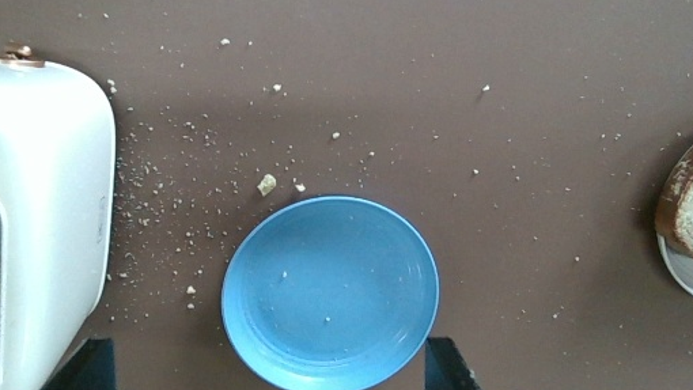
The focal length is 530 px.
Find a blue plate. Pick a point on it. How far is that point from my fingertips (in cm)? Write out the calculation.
Where the fingertips would meet: at (272, 348), depth: about 16.4 cm
Blue plate: at (332, 287), depth: about 49.2 cm
Ahead = object depth - fingertip depth = 49.2 - 16.4 = 32.8 cm
Right of the fingertips: about 3.6 cm
Down from the fingertips: about 6.6 cm
Total distance = sqrt(ahead^2 + right^2 + down^2) = sqrt(32.8^2 + 3.6^2 + 6.6^2) = 33.7 cm
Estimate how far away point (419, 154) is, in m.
0.479
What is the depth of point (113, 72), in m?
0.435
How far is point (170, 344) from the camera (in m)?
0.494
